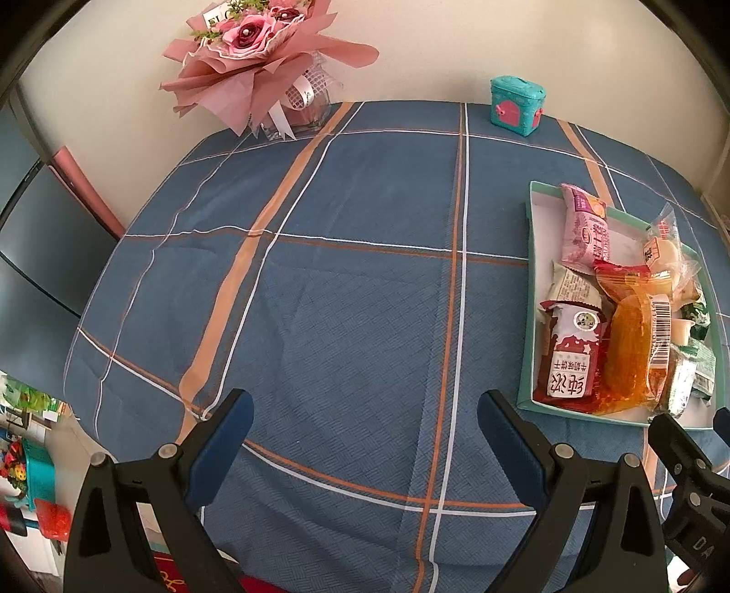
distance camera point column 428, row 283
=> I'd estimate 24 centimeters.
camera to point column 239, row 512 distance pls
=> It's roughly 17 centimeters from the lens.
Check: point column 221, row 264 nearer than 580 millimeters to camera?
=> Yes
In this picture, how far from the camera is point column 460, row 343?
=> 21 centimeters or so.
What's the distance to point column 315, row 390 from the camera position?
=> Approximately 21 centimeters.
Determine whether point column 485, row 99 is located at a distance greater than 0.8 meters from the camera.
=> No
